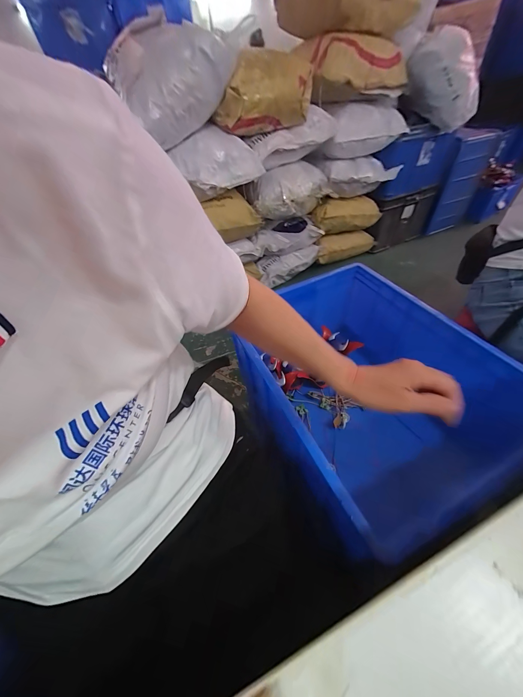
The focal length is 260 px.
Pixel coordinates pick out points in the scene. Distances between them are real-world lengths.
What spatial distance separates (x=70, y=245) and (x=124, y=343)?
6.1cm

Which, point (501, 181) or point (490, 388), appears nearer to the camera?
point (490, 388)

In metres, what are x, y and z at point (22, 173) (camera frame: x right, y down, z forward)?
(-0.098, -0.072, 0.106)

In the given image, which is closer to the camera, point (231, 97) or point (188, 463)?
point (188, 463)

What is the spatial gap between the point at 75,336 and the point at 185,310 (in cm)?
7.0

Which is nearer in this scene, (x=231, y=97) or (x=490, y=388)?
(x=490, y=388)

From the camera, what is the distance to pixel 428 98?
4.137 feet

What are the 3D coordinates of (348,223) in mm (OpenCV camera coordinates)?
(512, -731, 1516)

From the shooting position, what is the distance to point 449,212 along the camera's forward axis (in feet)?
5.799

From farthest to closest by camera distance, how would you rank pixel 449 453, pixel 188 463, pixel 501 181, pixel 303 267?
1. pixel 501 181
2. pixel 303 267
3. pixel 449 453
4. pixel 188 463

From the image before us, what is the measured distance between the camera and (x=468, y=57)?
3.976 ft

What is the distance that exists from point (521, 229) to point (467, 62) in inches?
52.97

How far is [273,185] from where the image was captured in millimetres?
1230

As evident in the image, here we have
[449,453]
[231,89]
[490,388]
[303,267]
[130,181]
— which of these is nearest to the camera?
[130,181]

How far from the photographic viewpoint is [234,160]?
43.25 inches

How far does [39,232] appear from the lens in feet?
0.390

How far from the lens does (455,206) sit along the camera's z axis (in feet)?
5.833

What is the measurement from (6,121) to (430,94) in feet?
6.059

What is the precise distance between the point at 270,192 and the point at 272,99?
32.4 cm

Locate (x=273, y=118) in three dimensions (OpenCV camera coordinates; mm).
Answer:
(51, -954, 1068)

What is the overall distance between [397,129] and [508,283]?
4.123ft

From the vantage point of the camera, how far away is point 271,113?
1.041 meters

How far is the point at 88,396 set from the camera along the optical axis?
0.160 m
